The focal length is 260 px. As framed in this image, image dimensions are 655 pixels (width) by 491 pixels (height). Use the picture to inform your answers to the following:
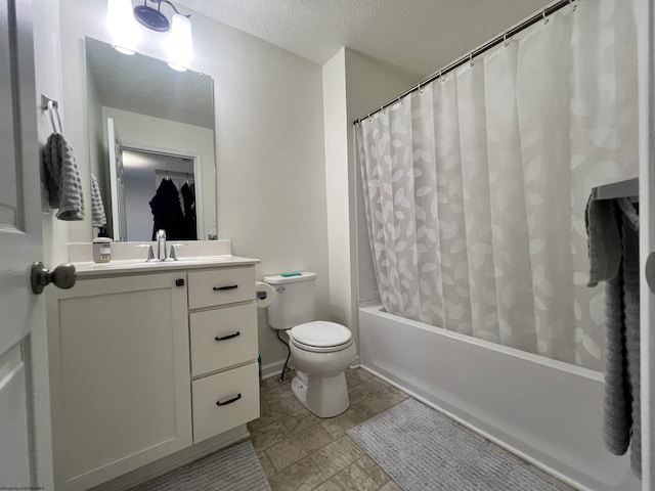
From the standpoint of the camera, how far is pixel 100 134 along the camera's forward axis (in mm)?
1352

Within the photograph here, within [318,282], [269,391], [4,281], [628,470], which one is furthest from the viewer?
[318,282]

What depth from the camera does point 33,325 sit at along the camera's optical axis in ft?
1.63

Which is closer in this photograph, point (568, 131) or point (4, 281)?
point (4, 281)

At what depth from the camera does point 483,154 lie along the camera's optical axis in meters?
1.26

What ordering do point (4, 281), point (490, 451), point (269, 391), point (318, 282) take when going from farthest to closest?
point (318, 282), point (269, 391), point (490, 451), point (4, 281)

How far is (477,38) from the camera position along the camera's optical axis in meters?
1.87

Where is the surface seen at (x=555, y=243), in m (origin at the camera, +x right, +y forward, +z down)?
(0.91, 1.05, -0.01)

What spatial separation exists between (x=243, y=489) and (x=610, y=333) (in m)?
1.27

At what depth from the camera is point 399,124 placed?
1654 mm

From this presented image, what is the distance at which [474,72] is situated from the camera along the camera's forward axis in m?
1.27

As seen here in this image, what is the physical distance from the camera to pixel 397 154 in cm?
167

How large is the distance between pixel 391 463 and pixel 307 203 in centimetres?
160

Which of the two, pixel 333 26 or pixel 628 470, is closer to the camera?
pixel 628 470

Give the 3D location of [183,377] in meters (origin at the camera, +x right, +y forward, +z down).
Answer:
(-0.58, 1.07, 0.54)

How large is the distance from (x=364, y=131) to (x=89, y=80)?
5.09 feet

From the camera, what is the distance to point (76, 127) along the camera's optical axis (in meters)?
1.26

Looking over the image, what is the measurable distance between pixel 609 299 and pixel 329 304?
1.75m

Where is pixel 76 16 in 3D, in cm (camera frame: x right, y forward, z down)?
(-122, 127, -111)

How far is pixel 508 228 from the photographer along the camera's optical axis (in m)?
1.17

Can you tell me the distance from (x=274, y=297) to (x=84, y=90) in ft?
4.73

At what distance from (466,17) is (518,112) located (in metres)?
1.06

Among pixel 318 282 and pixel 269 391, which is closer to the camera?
pixel 269 391
